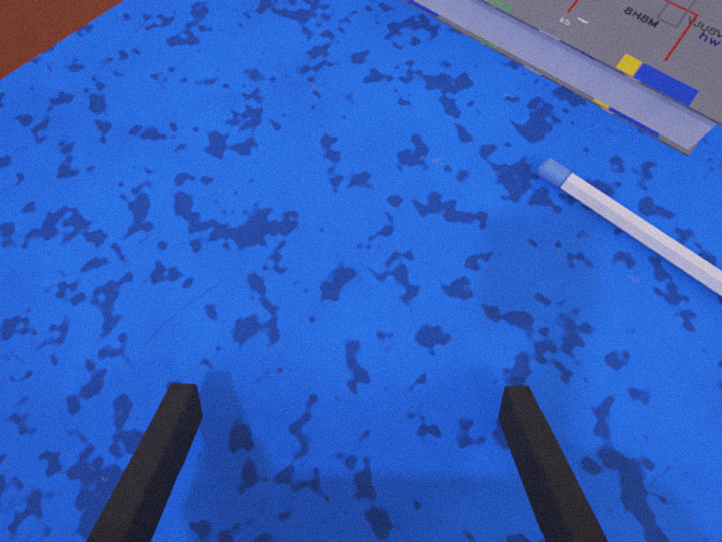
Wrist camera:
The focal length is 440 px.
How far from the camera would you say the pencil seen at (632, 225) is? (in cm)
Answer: 15.5 centimetres
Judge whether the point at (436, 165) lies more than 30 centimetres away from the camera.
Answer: No
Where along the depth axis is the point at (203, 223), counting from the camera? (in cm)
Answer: 16.7 centimetres
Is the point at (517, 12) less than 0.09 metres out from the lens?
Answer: No
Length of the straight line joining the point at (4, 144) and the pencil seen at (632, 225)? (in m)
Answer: 0.244 metres
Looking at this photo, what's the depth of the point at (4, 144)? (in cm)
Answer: 18.1 centimetres
